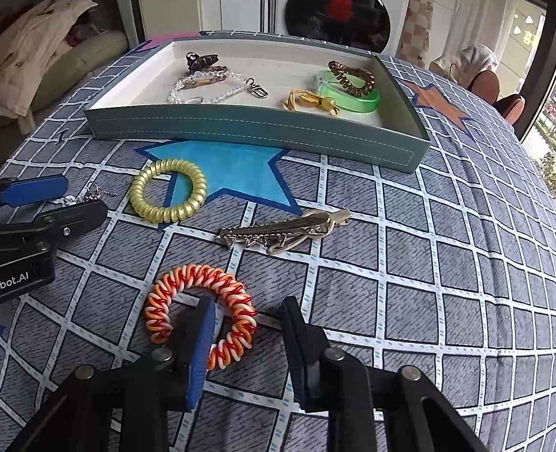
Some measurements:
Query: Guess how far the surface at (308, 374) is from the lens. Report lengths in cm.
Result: 7.1
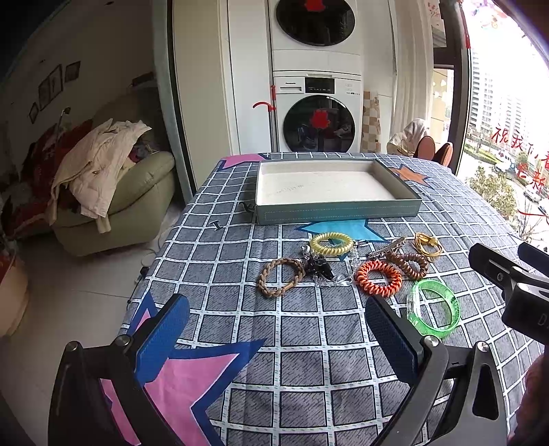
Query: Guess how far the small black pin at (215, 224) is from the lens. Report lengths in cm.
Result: 34.3
